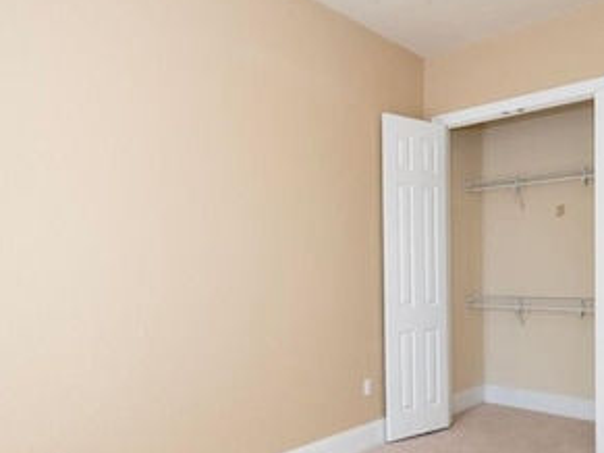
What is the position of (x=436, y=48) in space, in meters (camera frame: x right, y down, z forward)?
(0.92, -1.17, 3.66)

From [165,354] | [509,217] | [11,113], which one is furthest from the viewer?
[509,217]

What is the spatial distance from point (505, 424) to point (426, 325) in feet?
3.19

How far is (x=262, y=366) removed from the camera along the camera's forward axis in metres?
2.75

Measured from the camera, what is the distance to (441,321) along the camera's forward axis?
3.58 meters

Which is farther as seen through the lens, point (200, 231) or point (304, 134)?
point (304, 134)

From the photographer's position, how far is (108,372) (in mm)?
2138

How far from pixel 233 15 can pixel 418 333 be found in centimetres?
214

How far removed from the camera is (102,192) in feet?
6.89

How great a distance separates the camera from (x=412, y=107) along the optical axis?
12.3 feet

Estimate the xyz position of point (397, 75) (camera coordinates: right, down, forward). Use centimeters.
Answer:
(65, -98, 365)

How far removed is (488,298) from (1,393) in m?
3.35

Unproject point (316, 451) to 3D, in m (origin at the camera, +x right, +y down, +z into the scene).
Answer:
(0.09, 1.28, 2.95)

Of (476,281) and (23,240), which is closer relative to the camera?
(23,240)

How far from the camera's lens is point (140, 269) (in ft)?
7.40

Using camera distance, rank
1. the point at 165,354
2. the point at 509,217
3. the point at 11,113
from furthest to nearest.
the point at 509,217, the point at 165,354, the point at 11,113

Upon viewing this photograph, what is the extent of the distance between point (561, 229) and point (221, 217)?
2635mm

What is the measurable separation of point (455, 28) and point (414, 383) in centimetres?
217

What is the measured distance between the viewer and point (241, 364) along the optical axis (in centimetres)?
265

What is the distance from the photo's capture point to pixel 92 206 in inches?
81.4

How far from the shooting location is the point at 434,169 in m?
3.66

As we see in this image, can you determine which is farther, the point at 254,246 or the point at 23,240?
the point at 254,246

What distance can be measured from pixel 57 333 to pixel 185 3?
4.37 feet
